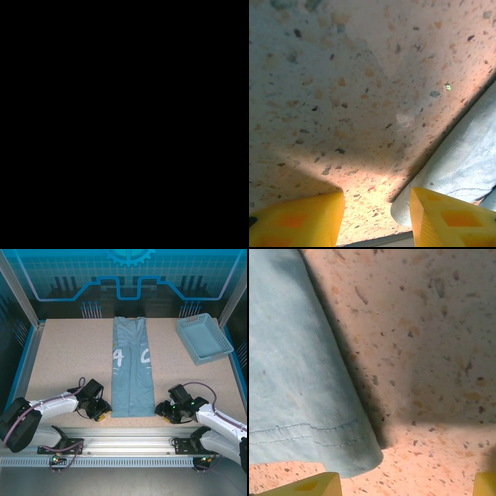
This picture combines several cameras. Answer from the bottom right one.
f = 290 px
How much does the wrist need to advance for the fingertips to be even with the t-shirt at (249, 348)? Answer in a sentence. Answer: The fingertips would come level with the t-shirt at (249, 348) after a forward move of 5.6 cm.
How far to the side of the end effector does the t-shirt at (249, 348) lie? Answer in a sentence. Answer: The side-to-side move that centers the gripper on the t-shirt at (249, 348) is 7.3 cm left.
